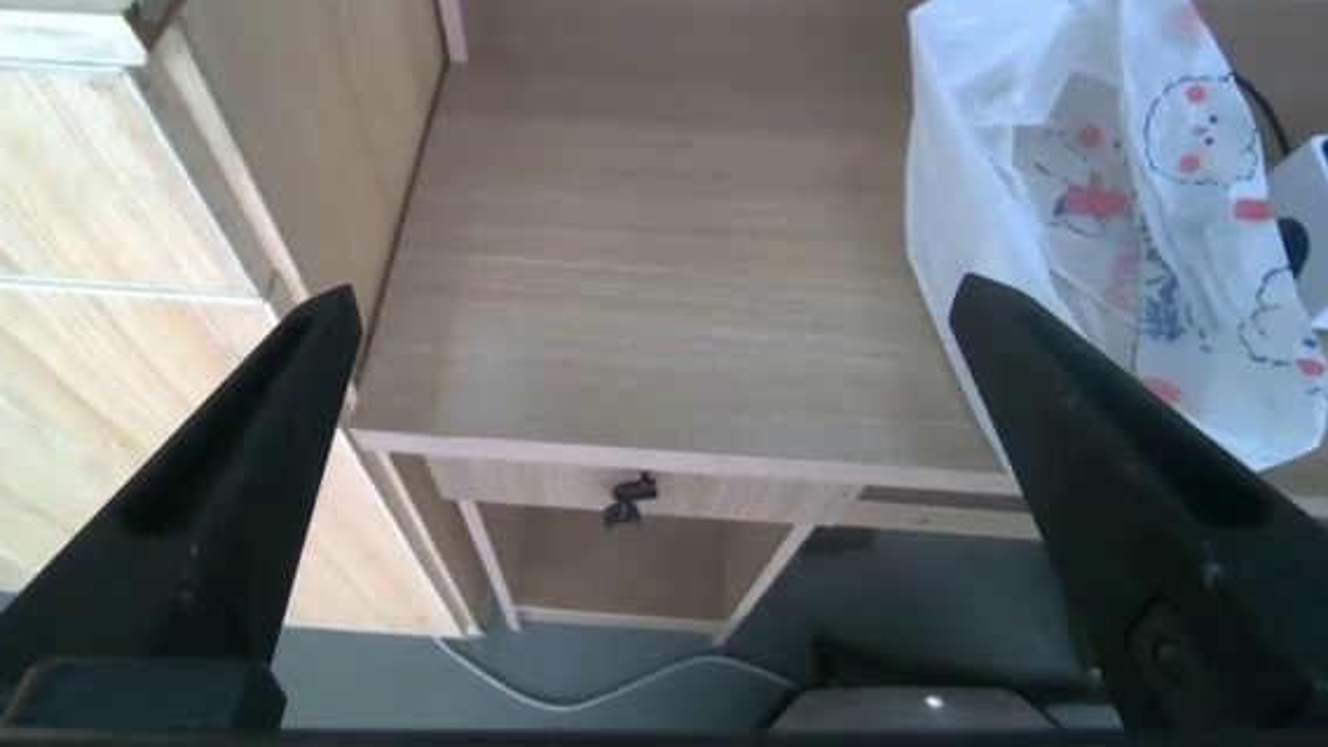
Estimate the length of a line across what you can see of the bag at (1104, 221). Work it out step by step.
Real size ~ 19.8 cm
Endpoints: (916, 276), (1265, 175)
Size in the image = sqrt((1265 - 916)**2 + (276 - 175)**2) = 363 px
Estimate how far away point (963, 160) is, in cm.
40.1
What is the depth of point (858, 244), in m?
0.50
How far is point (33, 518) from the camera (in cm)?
65.9
